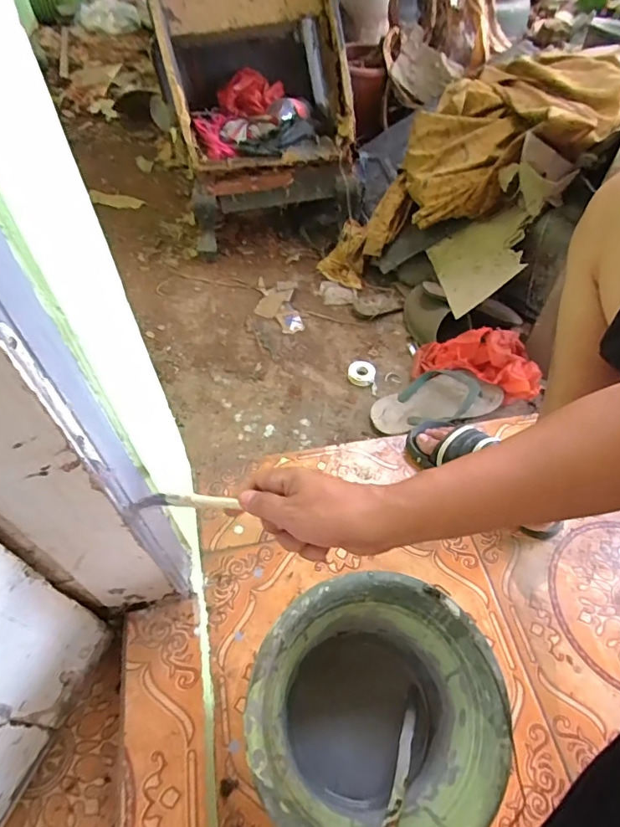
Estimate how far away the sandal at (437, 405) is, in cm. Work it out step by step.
Endpoints: (369, 418), (501, 389)
Real size ≈ 24.8 cm
Size in pixels = √((501 - 369)² + (418 - 389)²) = 135 px
Focal length ≈ 480 px
Depth = focal length · real size / size in pixels = 480 · 24.8 / 135 = 88.2 cm
